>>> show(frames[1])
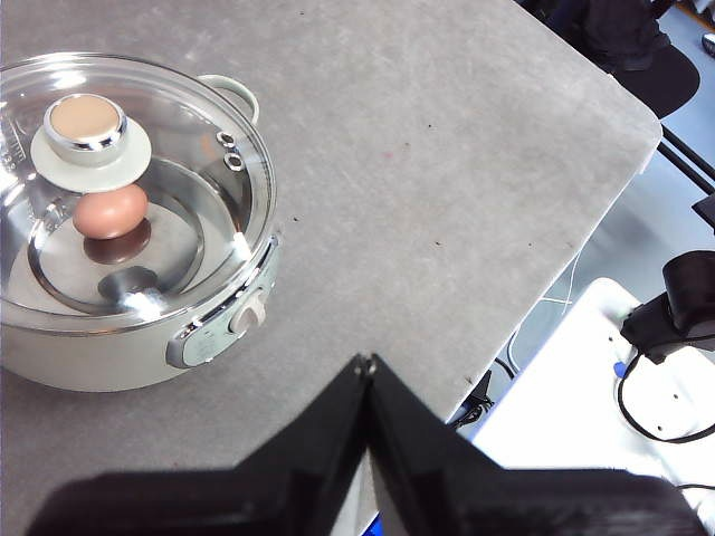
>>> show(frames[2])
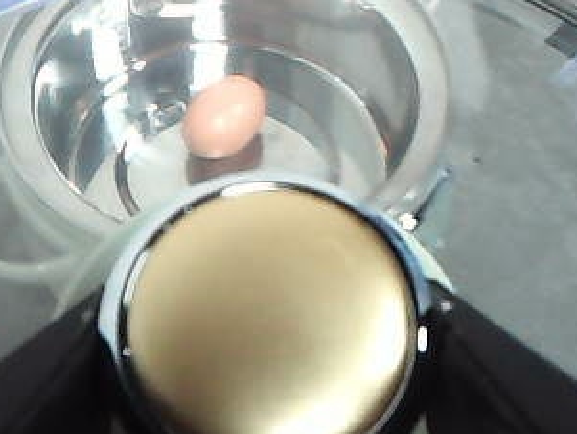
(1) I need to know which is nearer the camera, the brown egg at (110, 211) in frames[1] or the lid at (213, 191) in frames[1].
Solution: The nearer one is the brown egg.
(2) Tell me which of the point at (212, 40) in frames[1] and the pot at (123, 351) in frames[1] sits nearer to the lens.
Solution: The closer one is the pot at (123, 351) in frames[1].
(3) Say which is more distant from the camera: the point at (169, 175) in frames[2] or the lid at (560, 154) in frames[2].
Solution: The lid at (560, 154) in frames[2] is further away.
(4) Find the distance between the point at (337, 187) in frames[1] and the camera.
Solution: It's 22.9 inches away.
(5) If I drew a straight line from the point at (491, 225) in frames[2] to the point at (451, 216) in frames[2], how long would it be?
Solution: Roughly 1.0 inches.
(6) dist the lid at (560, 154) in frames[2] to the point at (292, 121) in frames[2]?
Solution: The distance is about 8.5 inches.
